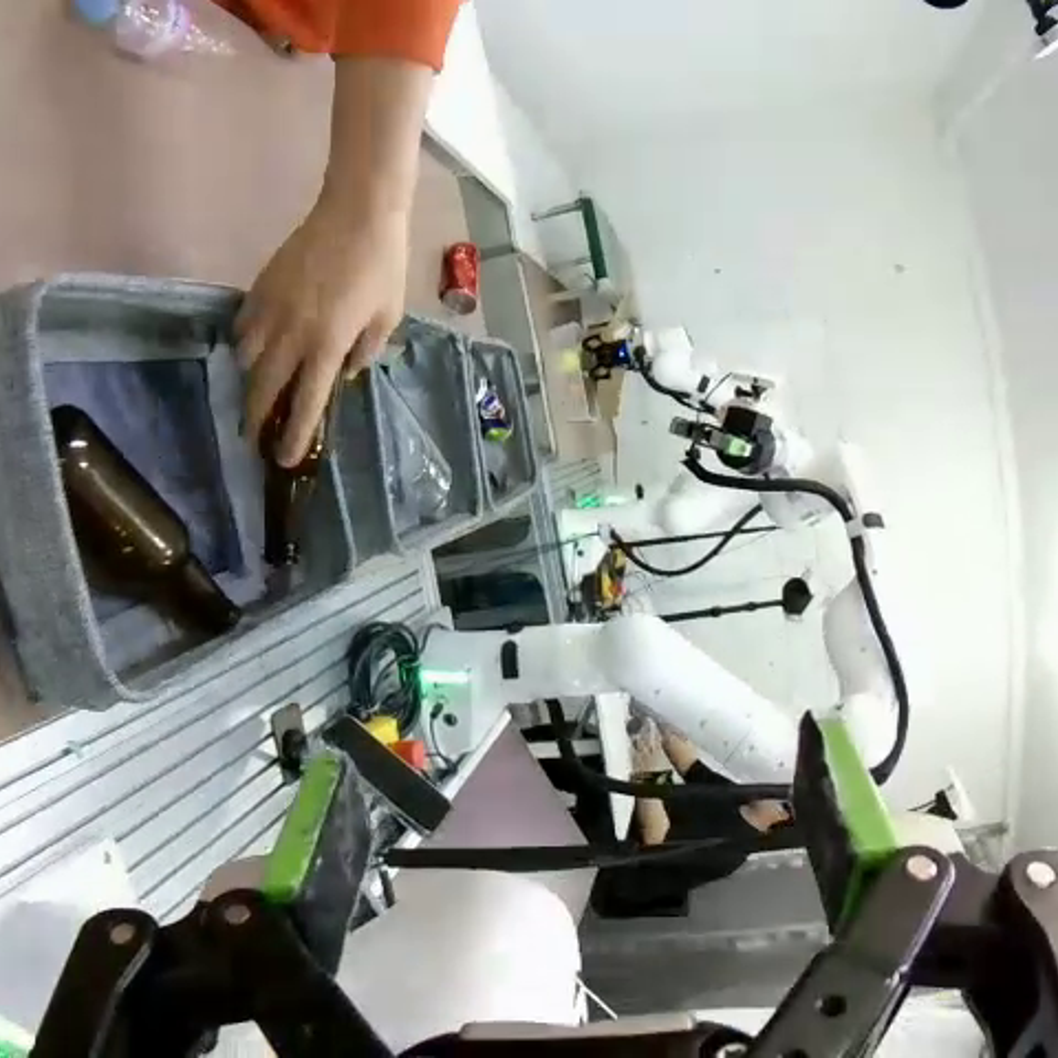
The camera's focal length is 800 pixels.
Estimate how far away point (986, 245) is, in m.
2.997
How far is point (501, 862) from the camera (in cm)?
78.8
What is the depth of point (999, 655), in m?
3.230
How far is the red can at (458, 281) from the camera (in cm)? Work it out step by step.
Actual span ≈ 11.1 cm
Endpoints: (458, 243), (458, 314)
Span in pixels = 314 - 243 = 71 px
Depth = focal length * actual span / span in pixels = 800 * 11.1 / 71 = 125.1 cm
